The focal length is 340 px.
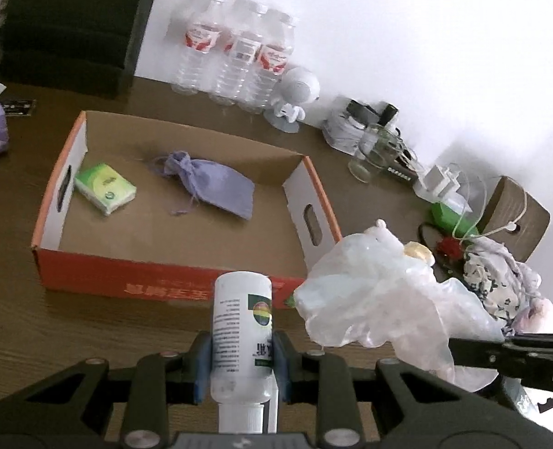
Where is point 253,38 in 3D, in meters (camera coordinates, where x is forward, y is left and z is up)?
(0.577, 0.035, 0.353)

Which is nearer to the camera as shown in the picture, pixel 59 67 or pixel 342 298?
pixel 342 298

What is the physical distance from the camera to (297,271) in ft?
1.446

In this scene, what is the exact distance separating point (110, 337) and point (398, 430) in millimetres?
296

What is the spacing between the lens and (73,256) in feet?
0.814

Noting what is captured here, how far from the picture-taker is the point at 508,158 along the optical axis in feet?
2.936

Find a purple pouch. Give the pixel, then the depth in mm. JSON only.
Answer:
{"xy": [210, 184], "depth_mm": 444}

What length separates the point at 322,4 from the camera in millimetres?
569

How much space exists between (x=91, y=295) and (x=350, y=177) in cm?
53.7

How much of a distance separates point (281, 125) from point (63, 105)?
16.76 inches

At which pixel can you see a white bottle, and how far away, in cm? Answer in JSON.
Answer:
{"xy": [241, 328], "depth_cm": 13.9}

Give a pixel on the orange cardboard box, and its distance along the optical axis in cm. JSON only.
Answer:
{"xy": [173, 279], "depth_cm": 30.1}

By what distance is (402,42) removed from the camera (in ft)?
2.090

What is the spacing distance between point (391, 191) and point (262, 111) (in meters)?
0.328

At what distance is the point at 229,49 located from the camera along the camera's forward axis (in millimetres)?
586

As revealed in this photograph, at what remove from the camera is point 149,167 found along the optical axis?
1.469ft

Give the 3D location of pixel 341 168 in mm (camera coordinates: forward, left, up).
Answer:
(695, -135, 117)

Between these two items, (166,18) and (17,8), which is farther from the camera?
(166,18)

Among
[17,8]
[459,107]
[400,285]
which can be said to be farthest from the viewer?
[459,107]

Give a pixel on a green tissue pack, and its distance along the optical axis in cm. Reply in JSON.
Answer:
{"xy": [105, 187], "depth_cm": 36.6}

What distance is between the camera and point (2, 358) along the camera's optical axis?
0.705ft
